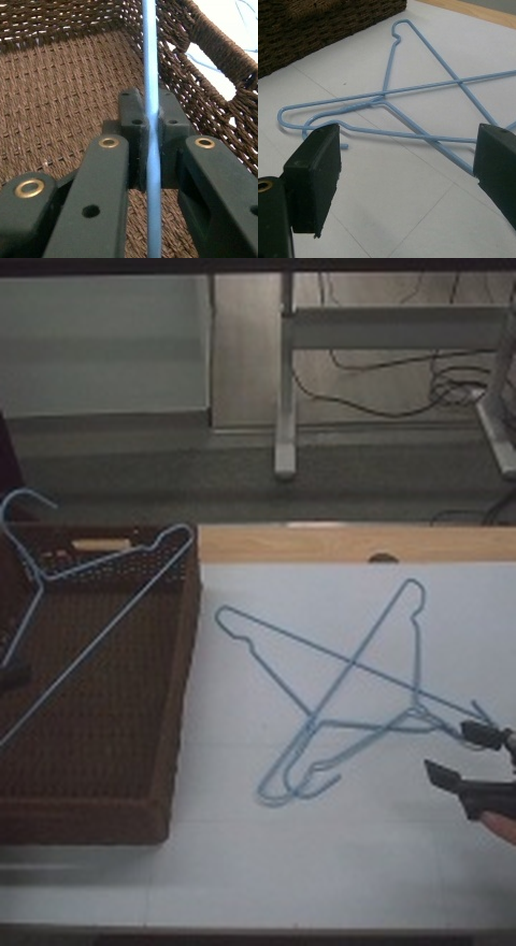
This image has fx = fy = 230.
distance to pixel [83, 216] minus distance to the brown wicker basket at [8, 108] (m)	-0.205
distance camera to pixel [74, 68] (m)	0.308
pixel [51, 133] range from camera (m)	0.250
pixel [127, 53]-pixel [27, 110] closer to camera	pixel [27, 110]
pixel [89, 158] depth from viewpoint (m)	0.073
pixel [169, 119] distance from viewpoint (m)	0.091
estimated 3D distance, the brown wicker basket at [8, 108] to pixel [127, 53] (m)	0.179
